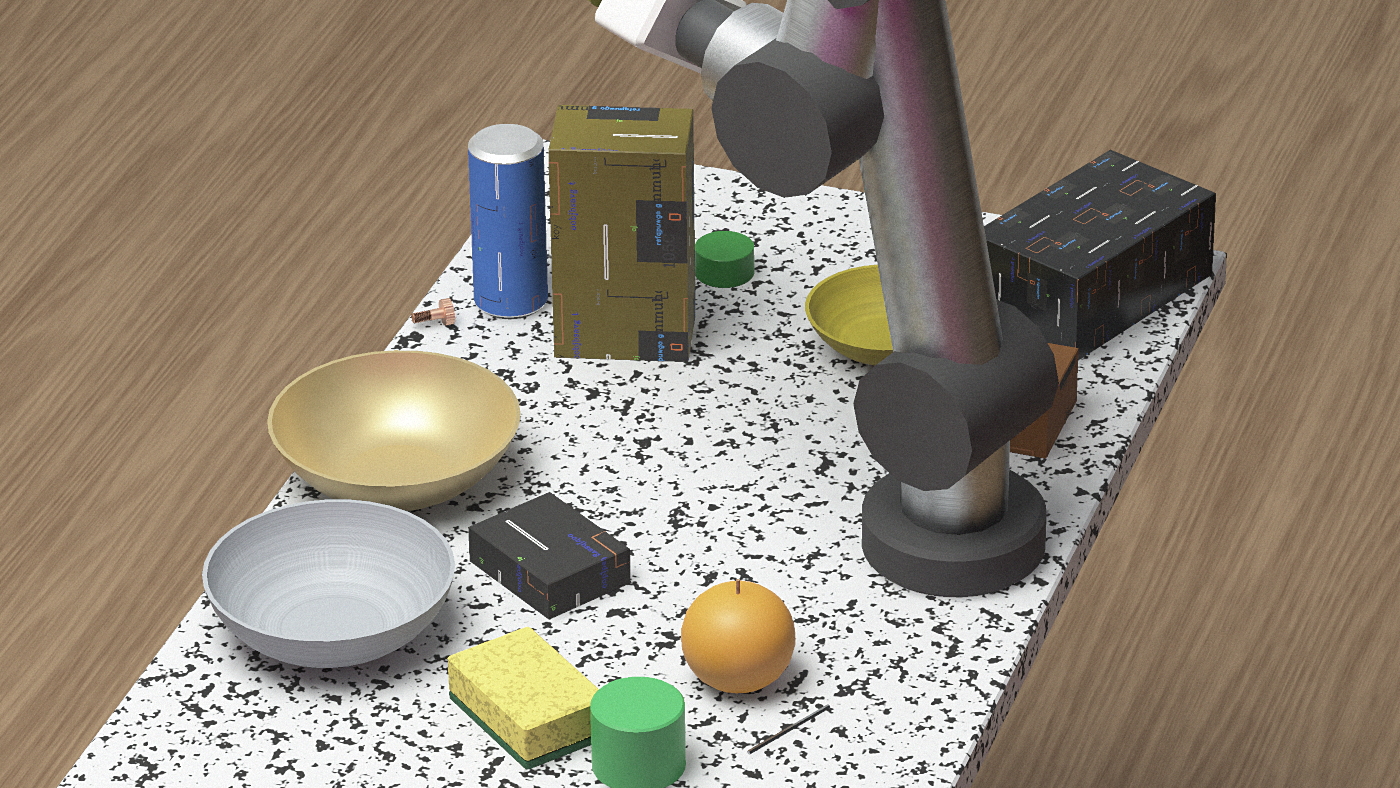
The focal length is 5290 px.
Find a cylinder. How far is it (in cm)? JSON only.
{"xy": [638, 733], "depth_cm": 325.4}
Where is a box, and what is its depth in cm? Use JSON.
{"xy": [1102, 249], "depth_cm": 369.6}
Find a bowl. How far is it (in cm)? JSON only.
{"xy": [329, 581], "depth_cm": 346.7}
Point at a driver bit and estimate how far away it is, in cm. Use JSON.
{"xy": [788, 729], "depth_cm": 333.1}
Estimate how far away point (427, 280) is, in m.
5.11
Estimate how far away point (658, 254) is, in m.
3.66
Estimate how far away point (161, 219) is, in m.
5.22
